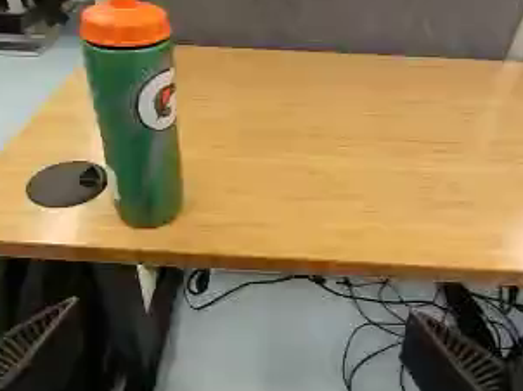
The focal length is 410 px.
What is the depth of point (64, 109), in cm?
59.9
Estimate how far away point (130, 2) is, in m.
0.305
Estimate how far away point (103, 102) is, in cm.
32.8
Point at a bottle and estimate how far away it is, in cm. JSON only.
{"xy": [134, 109], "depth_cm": 32.7}
